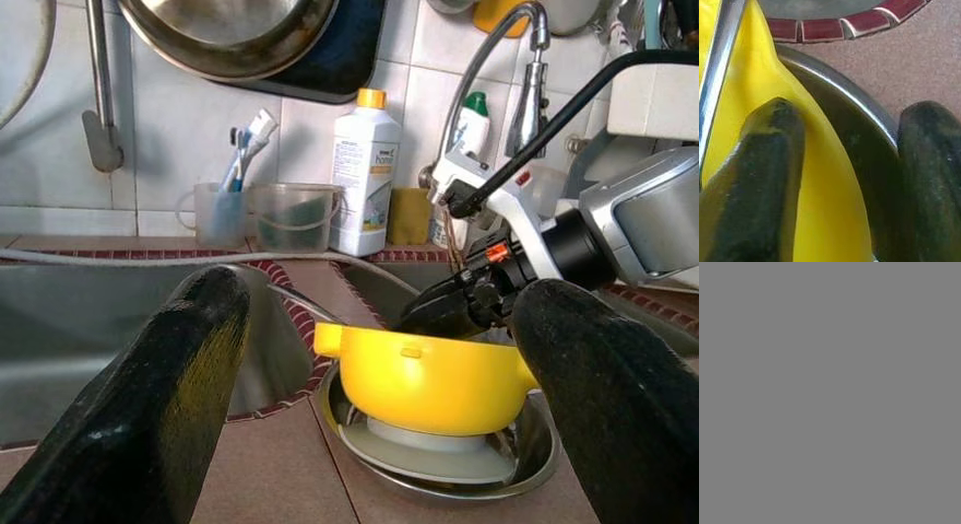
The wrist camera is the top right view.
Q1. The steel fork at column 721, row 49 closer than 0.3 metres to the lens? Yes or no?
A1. yes

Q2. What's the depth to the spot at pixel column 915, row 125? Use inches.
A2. approximately 3.6 inches

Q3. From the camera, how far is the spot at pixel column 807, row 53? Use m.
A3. approximately 0.164 metres

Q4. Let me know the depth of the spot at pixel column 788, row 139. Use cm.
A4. approximately 8.2 centimetres

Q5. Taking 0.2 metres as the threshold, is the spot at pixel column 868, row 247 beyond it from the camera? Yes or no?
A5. no

